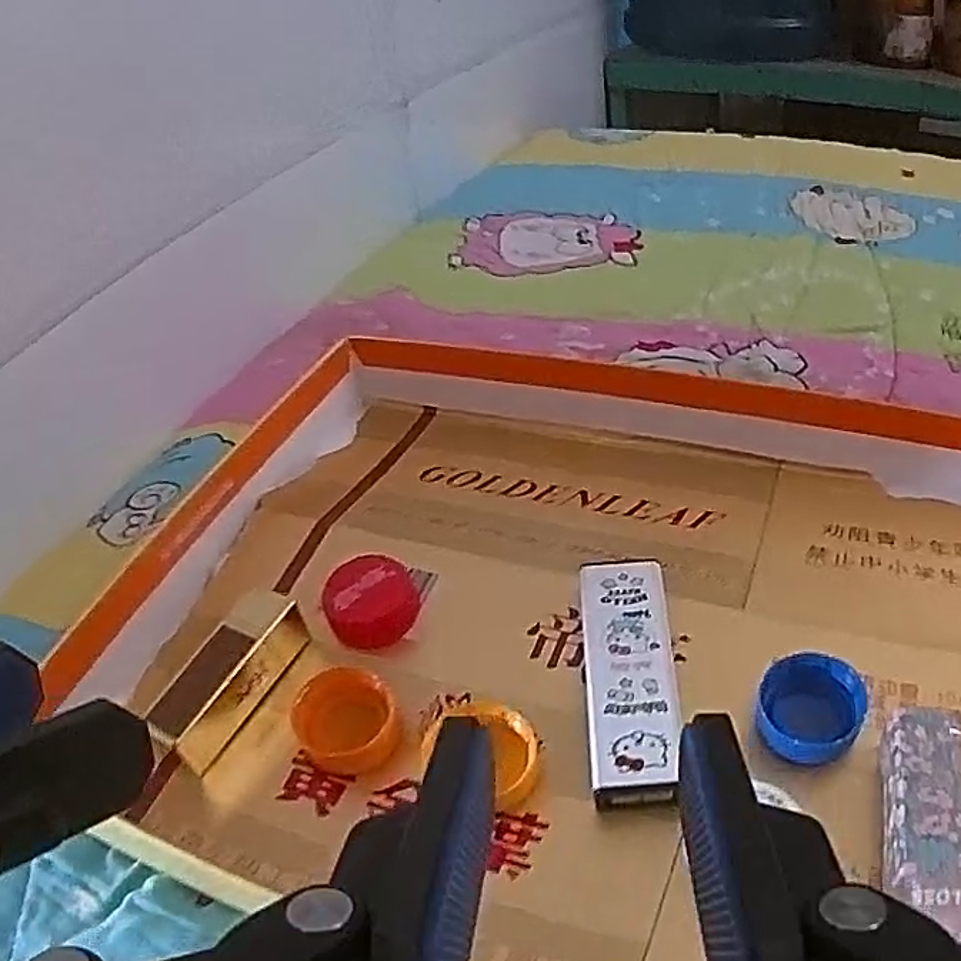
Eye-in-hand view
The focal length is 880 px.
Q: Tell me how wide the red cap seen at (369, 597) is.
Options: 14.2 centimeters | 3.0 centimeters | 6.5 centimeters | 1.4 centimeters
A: 3.0 centimeters
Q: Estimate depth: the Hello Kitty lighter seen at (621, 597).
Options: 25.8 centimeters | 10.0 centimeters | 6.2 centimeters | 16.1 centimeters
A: 25.8 centimeters
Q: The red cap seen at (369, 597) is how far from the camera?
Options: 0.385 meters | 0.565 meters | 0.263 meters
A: 0.263 meters
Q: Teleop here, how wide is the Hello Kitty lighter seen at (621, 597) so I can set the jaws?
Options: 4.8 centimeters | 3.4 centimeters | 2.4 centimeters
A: 2.4 centimeters
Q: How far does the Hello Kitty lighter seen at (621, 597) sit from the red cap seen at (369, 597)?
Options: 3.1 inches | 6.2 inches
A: 3.1 inches
